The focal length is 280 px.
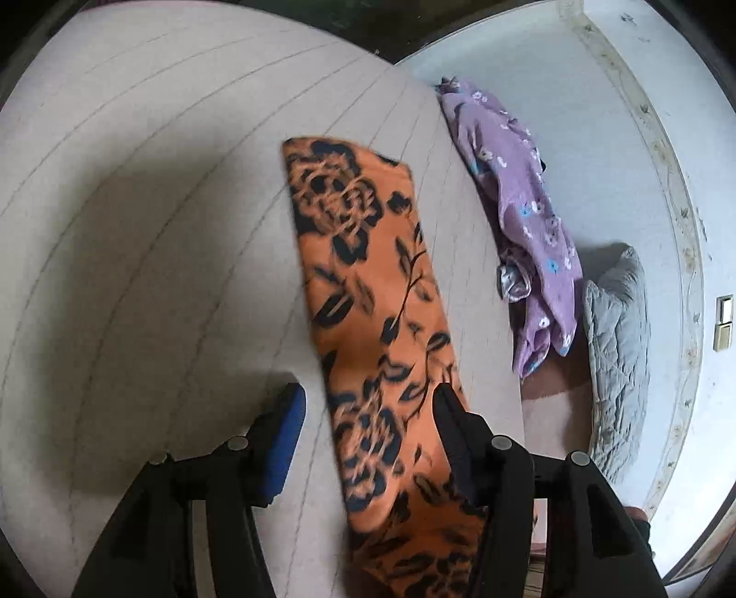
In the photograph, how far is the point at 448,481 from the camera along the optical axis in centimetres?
16.8

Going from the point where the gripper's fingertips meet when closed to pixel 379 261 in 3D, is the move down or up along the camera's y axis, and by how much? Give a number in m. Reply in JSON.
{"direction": "up", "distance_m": 0.064}

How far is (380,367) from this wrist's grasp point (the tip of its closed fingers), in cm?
1.4

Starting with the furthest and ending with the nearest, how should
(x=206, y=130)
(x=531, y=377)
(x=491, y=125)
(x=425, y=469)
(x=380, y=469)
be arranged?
(x=531, y=377)
(x=491, y=125)
(x=425, y=469)
(x=380, y=469)
(x=206, y=130)

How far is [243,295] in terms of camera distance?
0.102 meters

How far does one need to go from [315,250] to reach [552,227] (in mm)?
359

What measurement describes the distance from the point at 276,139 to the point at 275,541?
194 millimetres

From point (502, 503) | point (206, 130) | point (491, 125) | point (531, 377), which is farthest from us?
point (531, 377)

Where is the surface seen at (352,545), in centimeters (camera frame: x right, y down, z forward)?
(-0.7, 12.2, 11.3)

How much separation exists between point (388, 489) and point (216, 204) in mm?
158

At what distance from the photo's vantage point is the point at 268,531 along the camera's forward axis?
87 mm

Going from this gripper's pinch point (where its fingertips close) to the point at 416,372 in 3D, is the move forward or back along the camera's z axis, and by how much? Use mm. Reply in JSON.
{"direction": "forward", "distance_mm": 34}

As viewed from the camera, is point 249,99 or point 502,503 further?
point 249,99

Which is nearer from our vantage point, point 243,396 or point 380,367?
point 243,396

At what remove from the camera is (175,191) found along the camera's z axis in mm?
82

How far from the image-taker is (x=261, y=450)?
7.1 centimetres

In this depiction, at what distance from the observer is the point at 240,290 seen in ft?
0.332

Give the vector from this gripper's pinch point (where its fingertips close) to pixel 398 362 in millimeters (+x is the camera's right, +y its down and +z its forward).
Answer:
(18, -9, 22)

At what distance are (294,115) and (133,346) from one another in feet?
0.492

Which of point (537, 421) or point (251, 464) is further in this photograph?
point (537, 421)

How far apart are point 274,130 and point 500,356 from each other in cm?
34.1

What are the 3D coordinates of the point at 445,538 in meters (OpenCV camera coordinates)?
(0.044, 0.123, 0.115)

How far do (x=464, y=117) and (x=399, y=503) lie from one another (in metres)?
0.435

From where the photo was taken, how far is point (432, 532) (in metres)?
0.123

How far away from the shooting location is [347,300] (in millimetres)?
132

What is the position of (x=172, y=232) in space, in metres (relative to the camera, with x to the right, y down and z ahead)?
(-0.070, -0.030, 0.081)

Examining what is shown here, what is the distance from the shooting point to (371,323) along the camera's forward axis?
14.1 cm
